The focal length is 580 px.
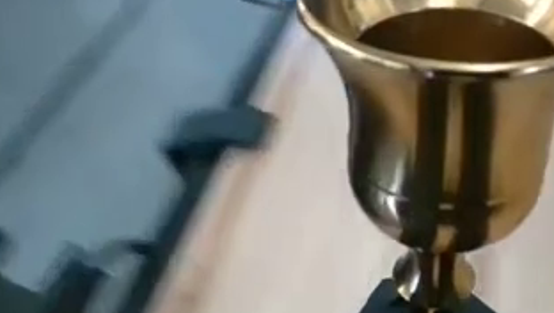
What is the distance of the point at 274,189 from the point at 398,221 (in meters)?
0.200

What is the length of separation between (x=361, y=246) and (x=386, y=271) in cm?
1.8

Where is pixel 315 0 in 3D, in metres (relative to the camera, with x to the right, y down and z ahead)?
(0.006, -0.022, 0.084)

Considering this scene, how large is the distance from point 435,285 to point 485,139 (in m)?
0.027

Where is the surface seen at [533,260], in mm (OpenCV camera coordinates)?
(97, 39, 204)

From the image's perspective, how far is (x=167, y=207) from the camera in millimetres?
296

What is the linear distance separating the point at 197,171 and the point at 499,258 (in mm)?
163

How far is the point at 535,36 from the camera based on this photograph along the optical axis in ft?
0.284

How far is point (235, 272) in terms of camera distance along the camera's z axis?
25.1cm

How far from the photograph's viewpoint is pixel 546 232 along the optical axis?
21.1 centimetres

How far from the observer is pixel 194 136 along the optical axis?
12.72 inches

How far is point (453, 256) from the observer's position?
0.278ft

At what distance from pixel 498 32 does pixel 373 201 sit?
3.5 centimetres

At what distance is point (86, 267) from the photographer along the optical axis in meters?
0.239

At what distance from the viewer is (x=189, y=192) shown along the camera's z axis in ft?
0.980

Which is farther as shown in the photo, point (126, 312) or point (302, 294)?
point (126, 312)

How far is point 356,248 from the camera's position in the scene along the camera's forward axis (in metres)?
0.238

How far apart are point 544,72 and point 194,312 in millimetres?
203

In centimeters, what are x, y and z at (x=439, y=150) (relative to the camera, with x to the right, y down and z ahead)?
(2.1, -0.1, 7.3)
